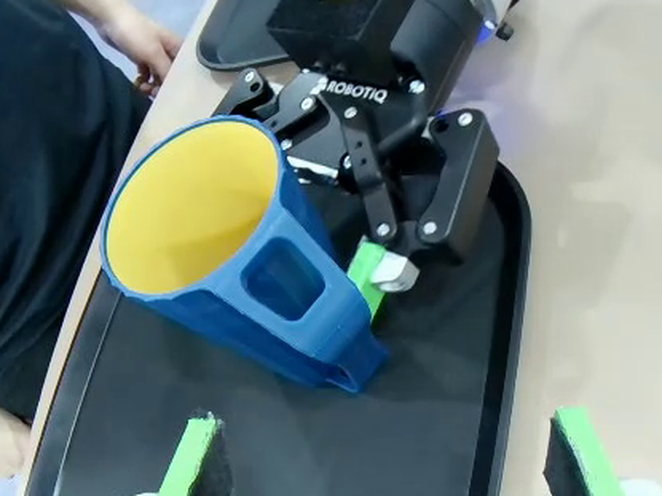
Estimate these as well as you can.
Prompt: What is the distance between the camera and point column 240, row 292?
Response: 18.3 cm

Prompt: i need the depth for point column 82, row 179
Response: 44.6 cm

Prompt: How far into the scene is point column 195, row 109, counting from the camera?
Response: 44.0 cm

Prompt: Say the depth of point column 51, row 56.
Response: 42.5 cm

Prompt: What depth would a depth sensor at the camera report for point column 635, row 157?
Response: 27.7 cm

